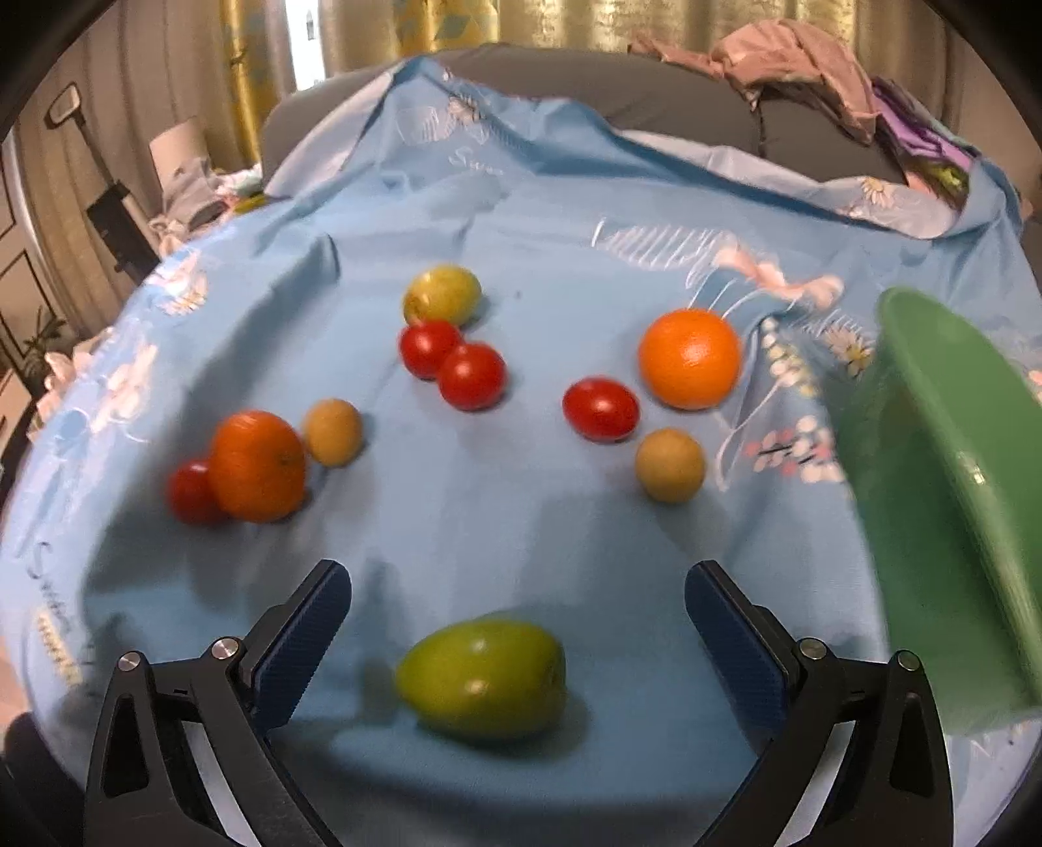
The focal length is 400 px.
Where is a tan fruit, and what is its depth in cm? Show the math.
Location: (669, 464)
Edges: (666, 504), (674, 428)
Span in pixels = √((674 - 666)² + (504 - 428)²) = 76 px
Real span ≈ 2.6 cm
Depth = focal length · real span / span in pixels = 400 · 2.6 / 76 = 13.7 cm
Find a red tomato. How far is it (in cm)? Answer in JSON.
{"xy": [189, 492], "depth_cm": 11.8}
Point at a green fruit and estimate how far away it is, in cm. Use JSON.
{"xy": [480, 678], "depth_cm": 7.9}
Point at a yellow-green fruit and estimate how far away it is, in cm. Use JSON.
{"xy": [443, 295], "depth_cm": 18.7}
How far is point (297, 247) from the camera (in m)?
0.240
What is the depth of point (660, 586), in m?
0.119
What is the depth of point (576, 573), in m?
0.125
